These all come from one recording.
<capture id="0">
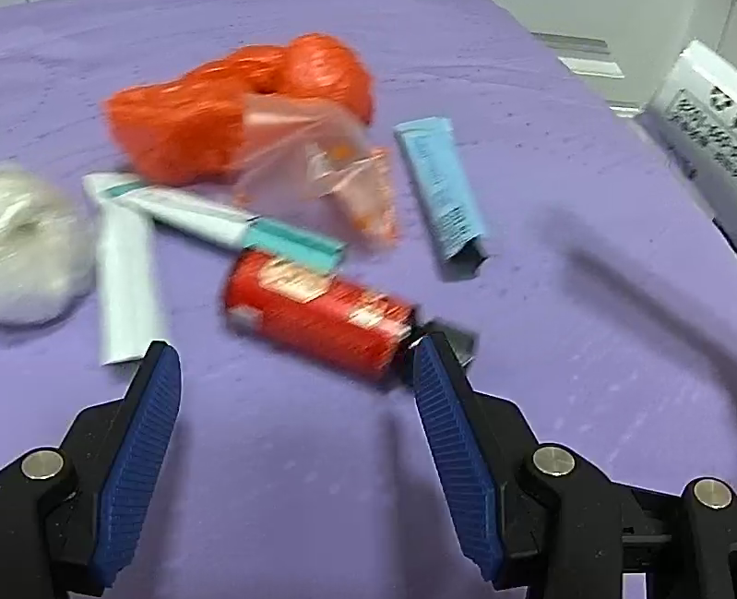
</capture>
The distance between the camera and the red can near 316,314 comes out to one hundred fifty millimetres.
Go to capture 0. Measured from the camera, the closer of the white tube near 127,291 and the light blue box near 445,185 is the white tube.
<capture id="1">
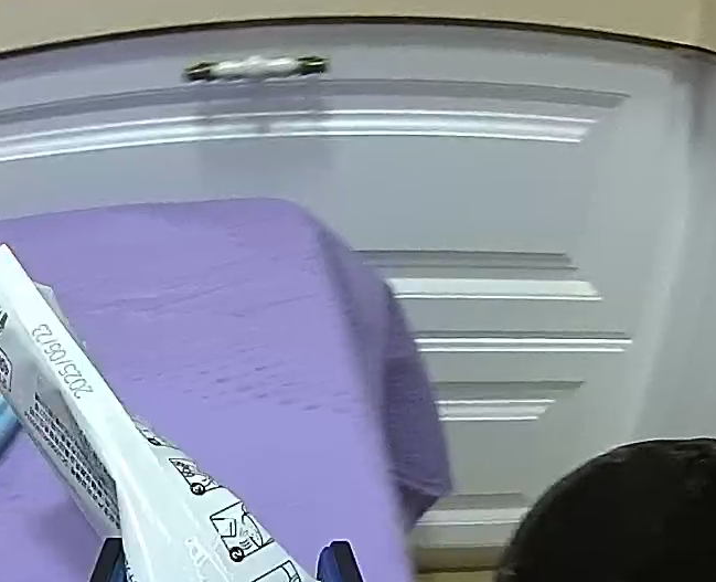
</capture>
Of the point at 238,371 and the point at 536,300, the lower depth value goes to the point at 238,371.
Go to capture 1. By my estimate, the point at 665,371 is seven hundred one millimetres from the camera.
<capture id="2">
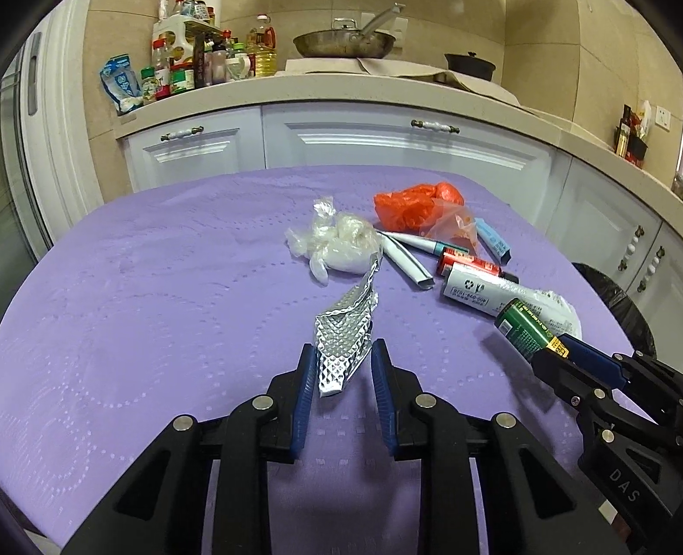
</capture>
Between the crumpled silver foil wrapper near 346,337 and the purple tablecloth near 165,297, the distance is one hundred fifty-seven millimetres.
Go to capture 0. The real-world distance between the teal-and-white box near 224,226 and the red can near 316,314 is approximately fifty-one millimetres.
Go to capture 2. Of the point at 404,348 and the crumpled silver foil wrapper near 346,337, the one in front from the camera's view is the crumpled silver foil wrapper near 346,337.
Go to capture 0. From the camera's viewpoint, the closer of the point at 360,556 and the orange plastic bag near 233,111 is the point at 360,556.
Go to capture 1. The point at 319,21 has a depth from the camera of five hundred forty-five millimetres.
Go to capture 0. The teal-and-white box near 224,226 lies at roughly one hundred seventy-eight millimetres from the camera.
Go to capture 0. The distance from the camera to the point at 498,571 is seventy-one millimetres.
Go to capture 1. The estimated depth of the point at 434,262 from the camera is six hundred sixty-five millimetres.
